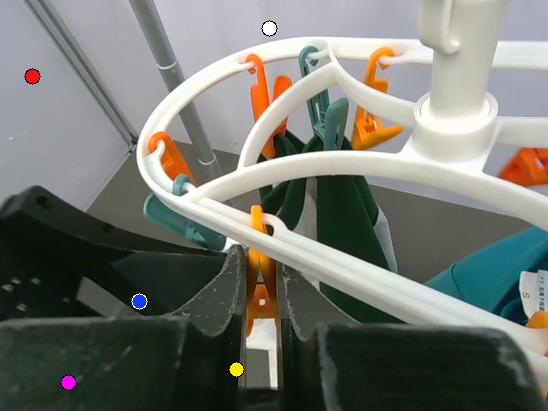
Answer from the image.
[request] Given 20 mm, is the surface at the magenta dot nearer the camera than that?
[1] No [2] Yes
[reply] [1]
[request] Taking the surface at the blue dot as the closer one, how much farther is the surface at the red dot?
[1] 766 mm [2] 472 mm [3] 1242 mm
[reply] [2]
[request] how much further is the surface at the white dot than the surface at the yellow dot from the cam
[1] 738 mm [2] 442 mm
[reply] [2]
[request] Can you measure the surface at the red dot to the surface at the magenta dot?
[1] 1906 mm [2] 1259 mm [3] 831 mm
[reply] [3]
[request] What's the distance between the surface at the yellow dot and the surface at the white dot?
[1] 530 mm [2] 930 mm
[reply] [1]
